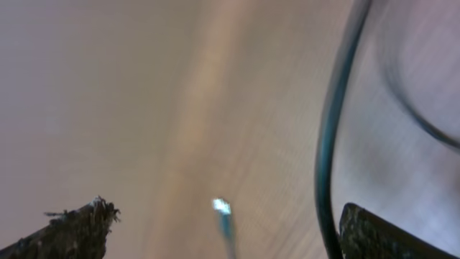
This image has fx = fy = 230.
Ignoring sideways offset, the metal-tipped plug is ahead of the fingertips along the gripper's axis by eighteen centimetres.
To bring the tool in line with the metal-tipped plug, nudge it left.
